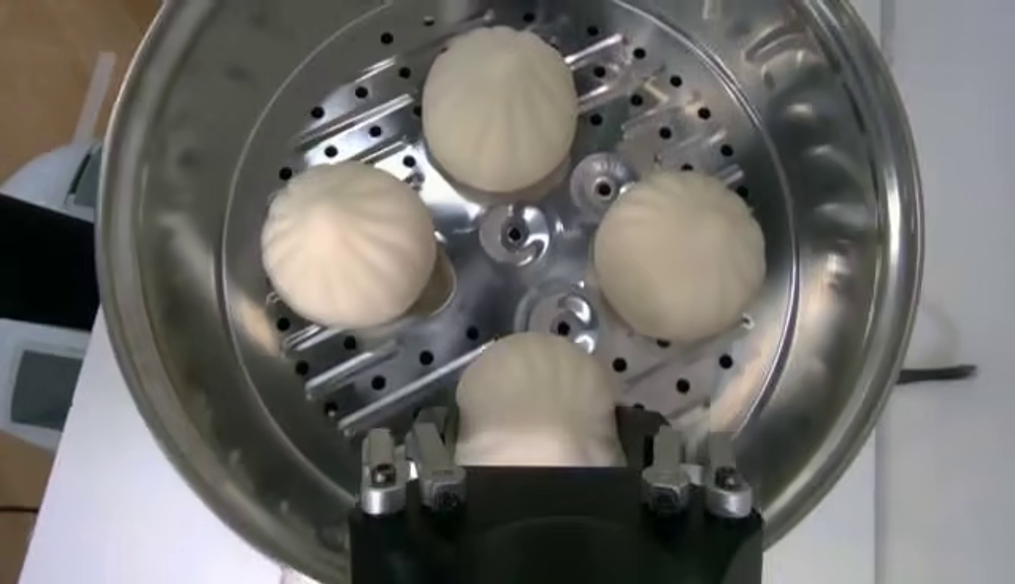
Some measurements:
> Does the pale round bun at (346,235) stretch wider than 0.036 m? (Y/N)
Y
